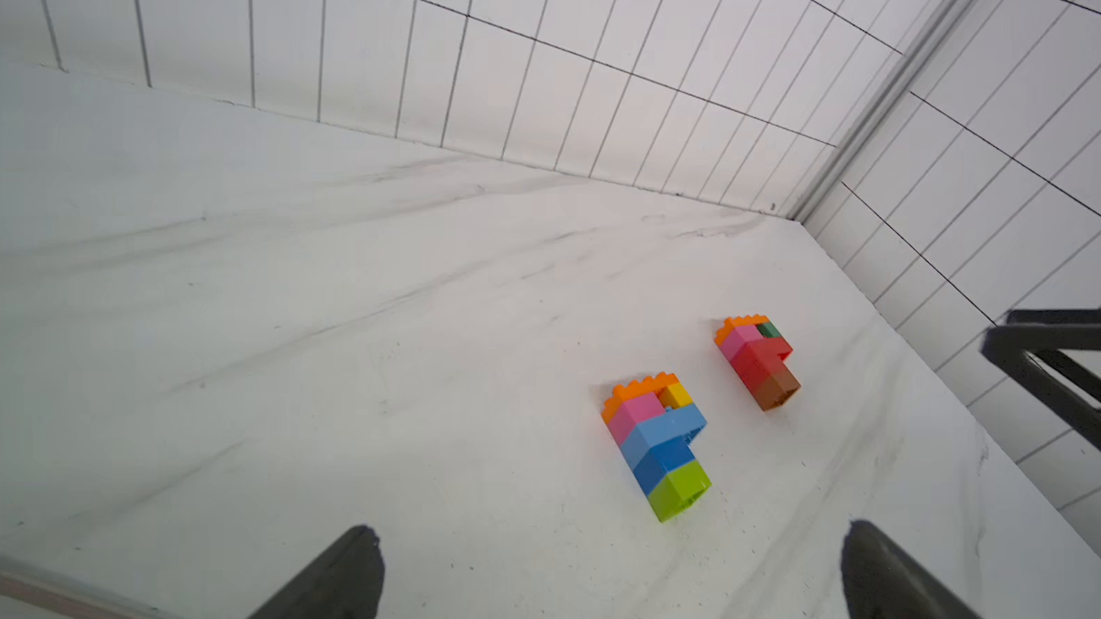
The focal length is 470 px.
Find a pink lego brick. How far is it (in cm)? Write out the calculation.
Pixel: (643, 407)
Edges: (611, 433), (657, 397)
Apparent span = √((657 - 611)² + (433 - 397)²) = 58 px
Actual span ≈ 4.3 cm
Depth = focal length · actual span / apparent span = 470 · 4.3 / 58 = 34.8 cm
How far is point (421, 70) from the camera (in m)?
0.510
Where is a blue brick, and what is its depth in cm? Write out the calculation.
Pixel: (681, 422)
Edges: (623, 453), (701, 414)
Apparent span = √((701 - 623)² + (453 - 414)²) = 87 px
Actual span ≈ 6.8 cm
Depth = focal length · actual span / apparent span = 470 · 6.8 / 87 = 36.7 cm
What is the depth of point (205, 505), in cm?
22.4
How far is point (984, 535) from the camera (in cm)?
45.9
